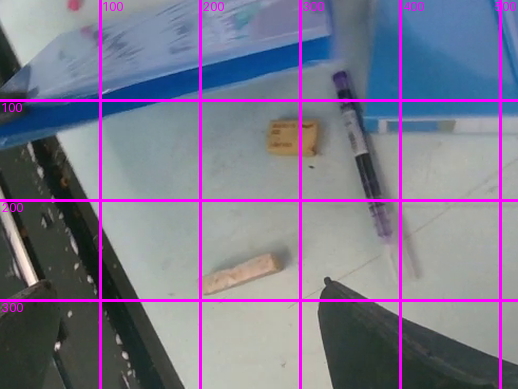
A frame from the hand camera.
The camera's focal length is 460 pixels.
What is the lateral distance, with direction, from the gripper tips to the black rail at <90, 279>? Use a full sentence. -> To line the gripper up with the black rail at <90, 279>, it needs to move 8.0 cm to the left.
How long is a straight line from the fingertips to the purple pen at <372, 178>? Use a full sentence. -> The Euclidean distance from the gripper fingertips to the purple pen at <372, 178> is 17.7 cm.
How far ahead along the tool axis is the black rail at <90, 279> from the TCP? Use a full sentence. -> For the fingertips to be even with the black rail at <90, 279>, the arm must advance 12.1 cm.
